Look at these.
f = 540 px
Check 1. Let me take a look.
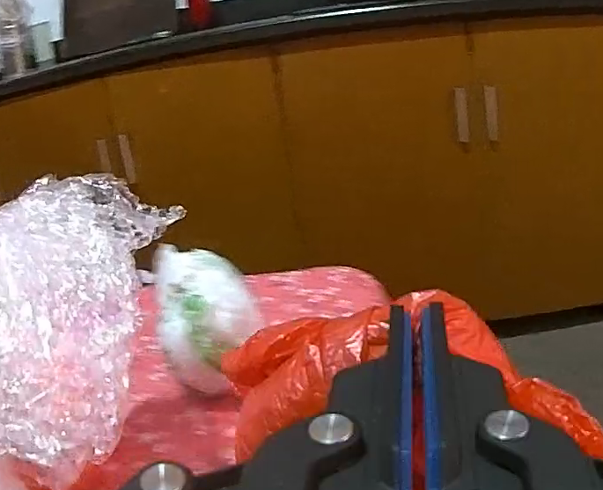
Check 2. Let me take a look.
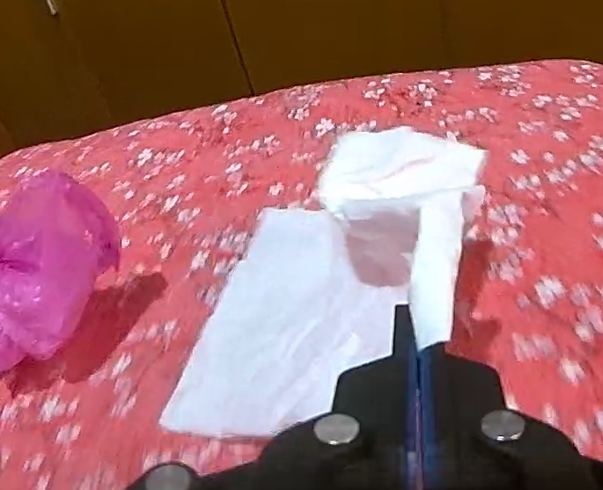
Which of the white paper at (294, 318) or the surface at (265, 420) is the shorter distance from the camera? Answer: the surface at (265, 420)
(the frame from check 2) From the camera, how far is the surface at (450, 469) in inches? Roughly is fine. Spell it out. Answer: three inches
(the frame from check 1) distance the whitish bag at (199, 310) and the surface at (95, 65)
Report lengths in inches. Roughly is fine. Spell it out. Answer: thirty-six inches
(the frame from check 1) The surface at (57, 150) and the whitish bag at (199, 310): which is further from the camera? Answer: the surface at (57, 150)
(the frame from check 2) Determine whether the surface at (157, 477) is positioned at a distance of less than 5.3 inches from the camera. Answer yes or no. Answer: yes
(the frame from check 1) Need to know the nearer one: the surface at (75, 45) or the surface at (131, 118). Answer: the surface at (131, 118)
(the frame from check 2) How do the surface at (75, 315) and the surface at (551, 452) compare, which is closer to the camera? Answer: the surface at (551, 452)
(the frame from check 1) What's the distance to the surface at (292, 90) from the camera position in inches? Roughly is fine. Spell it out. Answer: forty-one inches
